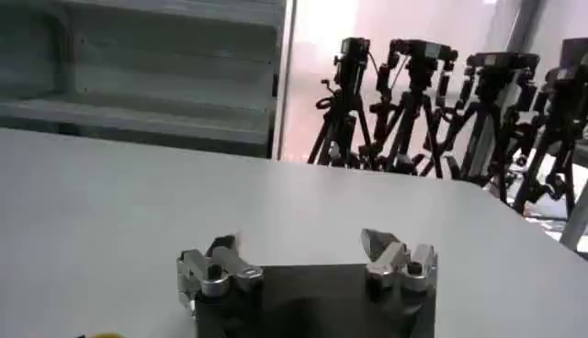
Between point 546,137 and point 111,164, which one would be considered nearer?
point 111,164

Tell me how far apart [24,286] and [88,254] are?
4.5 cm

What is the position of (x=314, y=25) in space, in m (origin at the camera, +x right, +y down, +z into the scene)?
(0.073, -0.640, 1.297)

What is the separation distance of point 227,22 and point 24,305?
1.230 m

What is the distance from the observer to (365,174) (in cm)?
53.8

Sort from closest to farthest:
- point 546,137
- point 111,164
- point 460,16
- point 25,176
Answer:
point 25,176
point 111,164
point 546,137
point 460,16

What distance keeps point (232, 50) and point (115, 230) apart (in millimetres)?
1111

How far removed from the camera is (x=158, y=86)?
129.9 cm

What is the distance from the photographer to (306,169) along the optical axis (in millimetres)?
537

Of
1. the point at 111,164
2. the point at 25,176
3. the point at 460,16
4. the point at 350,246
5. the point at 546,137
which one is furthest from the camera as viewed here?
the point at 460,16

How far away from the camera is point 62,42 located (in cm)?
123.3

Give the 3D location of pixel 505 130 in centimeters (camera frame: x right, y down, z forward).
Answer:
(70.2, -14.8, 101.7)

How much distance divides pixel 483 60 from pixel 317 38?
25.74 inches

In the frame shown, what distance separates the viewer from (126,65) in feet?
4.175

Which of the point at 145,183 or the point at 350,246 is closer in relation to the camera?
the point at 350,246

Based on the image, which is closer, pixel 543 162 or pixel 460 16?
pixel 543 162

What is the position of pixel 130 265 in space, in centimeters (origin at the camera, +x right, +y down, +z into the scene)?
(-13.9, 7.6, 25.2)

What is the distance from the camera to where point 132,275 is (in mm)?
242

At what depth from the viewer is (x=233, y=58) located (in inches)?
49.54

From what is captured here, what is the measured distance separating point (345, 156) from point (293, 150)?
1.330 feet

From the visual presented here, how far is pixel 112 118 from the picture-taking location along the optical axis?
3.271 feet

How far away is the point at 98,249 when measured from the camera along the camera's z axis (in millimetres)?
267

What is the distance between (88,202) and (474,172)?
1275mm
